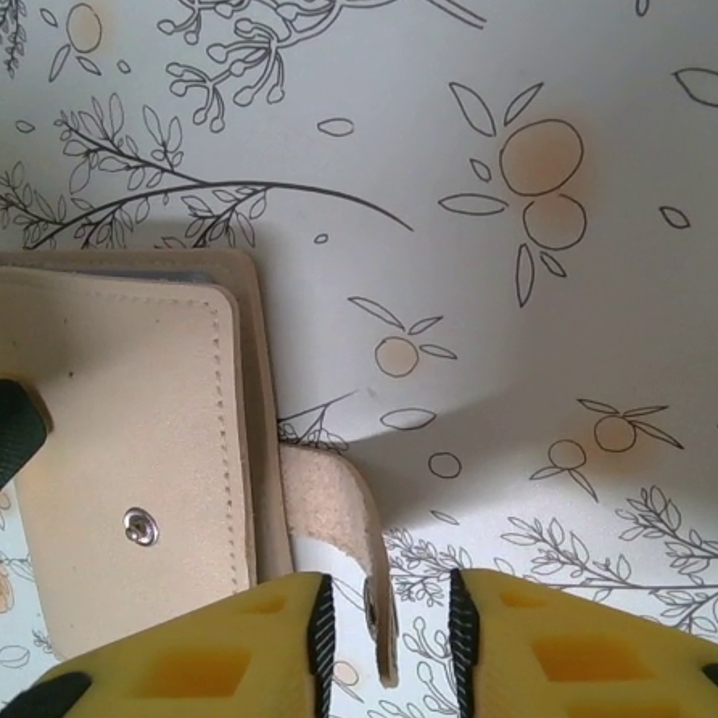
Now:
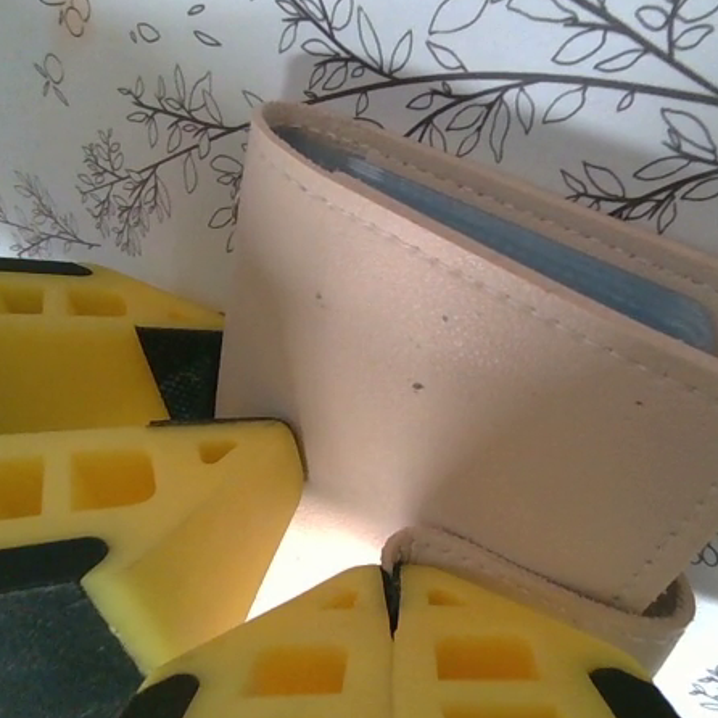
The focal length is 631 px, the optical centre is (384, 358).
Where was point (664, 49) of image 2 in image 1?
[169, 168]
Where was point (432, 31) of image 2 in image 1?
[71, 192]
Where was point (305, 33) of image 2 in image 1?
[13, 213]
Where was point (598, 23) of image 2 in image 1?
[138, 164]
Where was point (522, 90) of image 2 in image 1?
[121, 210]
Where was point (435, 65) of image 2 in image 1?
[79, 210]
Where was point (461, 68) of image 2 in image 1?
[91, 207]
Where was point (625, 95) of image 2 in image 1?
[164, 196]
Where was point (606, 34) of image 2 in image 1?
[143, 169]
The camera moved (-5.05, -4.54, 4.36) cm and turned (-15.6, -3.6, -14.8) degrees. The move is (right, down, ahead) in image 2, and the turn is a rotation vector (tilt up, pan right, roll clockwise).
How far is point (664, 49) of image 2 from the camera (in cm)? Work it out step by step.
Same point in image 1: (169, 168)
Lens distortion: small
Without the rotation = (169, 168) rotated by (15.6, 3.6, 14.8) degrees = (271, -87)
Shift in x = 271 - 664 = -393 px
Pixels from centre = 271 - 384 = -113 px
Depth = (focal length · move right - pixels from centre · move ahead) / shift = (631 · (-5.05) - (-113) · 4.36) / (-393) = (-3186.55 - (-492.68)) / (-393) = -2693.87 / (-393) = 6.9 cm
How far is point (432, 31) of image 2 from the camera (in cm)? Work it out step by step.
Same point in image 1: (71, 192)
Lens distortion: small
Without the rotation = (71, 192) rotated by (15.6, 3.6, 14.8) degrees = (161, -84)
Shift in x = 161 - 432 = -271 px
Pixels from centre = 161 - 384 = -223 px
Depth = (focal length · move right - pixels from centre · move ahead) / shift = (631 · (-5.05) - (-223) · 4.36) / (-271) = (-3186.55 - (-972.28)) / (-271) = -2214.27 / (-271) = 8.2 cm
